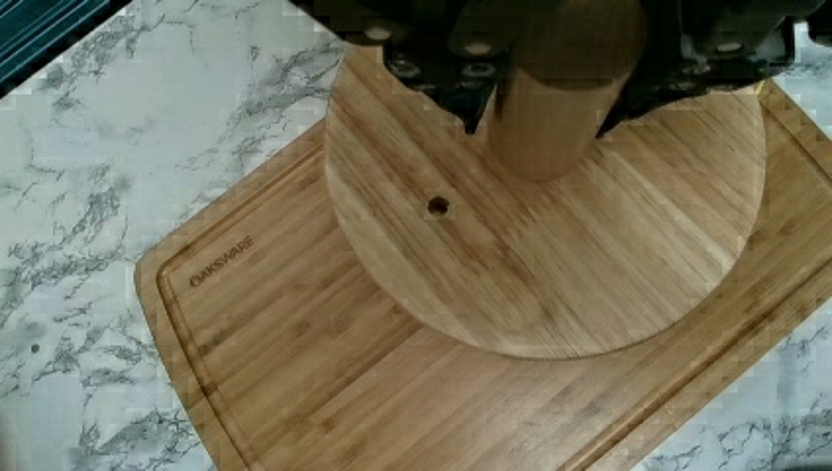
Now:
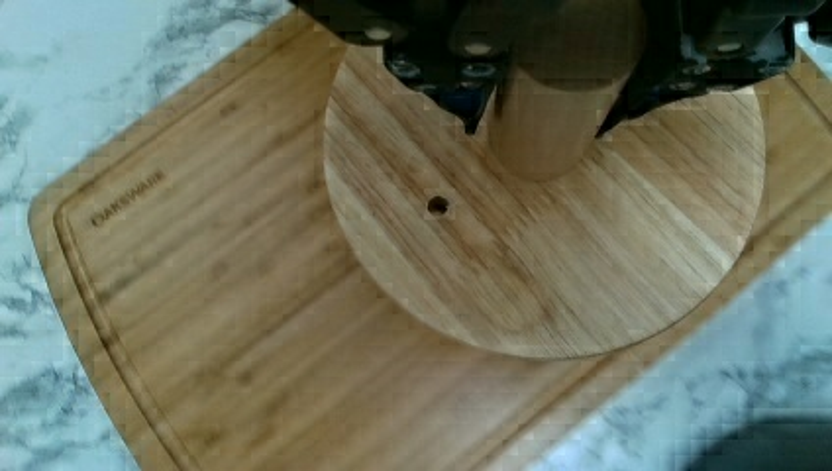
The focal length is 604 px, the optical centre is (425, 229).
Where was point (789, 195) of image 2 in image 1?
[811, 263]
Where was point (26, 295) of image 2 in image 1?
[131, 345]
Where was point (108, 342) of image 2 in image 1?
[208, 390]
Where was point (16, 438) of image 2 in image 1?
out of view
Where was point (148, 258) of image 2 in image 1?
[240, 315]
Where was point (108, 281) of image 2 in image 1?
[207, 335]
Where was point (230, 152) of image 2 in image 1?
[309, 220]
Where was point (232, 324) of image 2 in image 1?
[315, 376]
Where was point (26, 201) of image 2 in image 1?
[129, 261]
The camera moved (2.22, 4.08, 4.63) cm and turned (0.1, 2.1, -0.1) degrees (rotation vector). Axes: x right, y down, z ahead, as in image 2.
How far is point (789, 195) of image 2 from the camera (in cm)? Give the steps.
Match in image 1: (811, 263)
Lens distortion: small
With the camera's turn undone = (811, 263) rotated by (-0.1, -2.1, 0.1) degrees = (780, 264)
Shift in y = 264 − 195 = 69 px
Pixels from centre = 264 − 229 = 35 px
Depth = (focal length × move down − pixels from centre × move ahead) / shift = (604 × 4.08 − 35 × 4.63) / 69 = (2464.32 − 162.05) / 69 = 2302.27 / 69 = 33.4 cm
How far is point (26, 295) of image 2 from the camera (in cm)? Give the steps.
Match in image 1: (131, 345)
Lens distortion: small
With the camera's turn undone = (131, 345) rotated by (-0.1, -2.1, 0.1) degrees = (103, 348)
Shift in x = 103 − 26 = 77 px
Pixels from centre = 103 − 425 = -322 px
Depth = (focal length × move right − pixels from centre × move ahead) / shift = (604 × 2.22 − (-322) × 4.63) / 77 = (1340.88 − (-1490.86)) / 77 = 2831.74 / 77 = 36.8 cm
